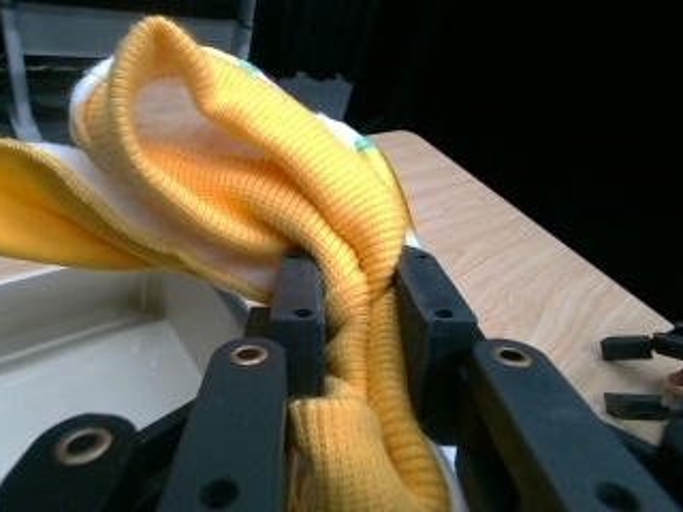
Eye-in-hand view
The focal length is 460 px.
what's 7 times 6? it's 42
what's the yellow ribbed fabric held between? the black gripper jaws
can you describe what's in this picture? a black gripper is pinching a piece of yellow ribbed fabric above a light wooden table, with a white tray to the left and part of another gripper on the right.
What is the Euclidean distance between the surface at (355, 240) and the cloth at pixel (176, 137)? 46 millimeters
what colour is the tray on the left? the tray is white.
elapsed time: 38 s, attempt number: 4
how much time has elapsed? 38 seconds have elapsed.
